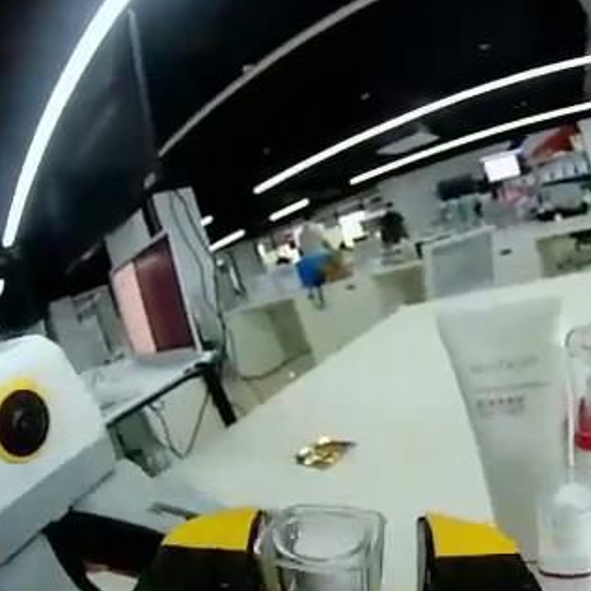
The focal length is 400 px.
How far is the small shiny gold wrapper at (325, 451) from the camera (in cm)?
51.5
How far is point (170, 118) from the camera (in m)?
3.068
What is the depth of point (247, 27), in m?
2.166
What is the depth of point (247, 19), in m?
2.087
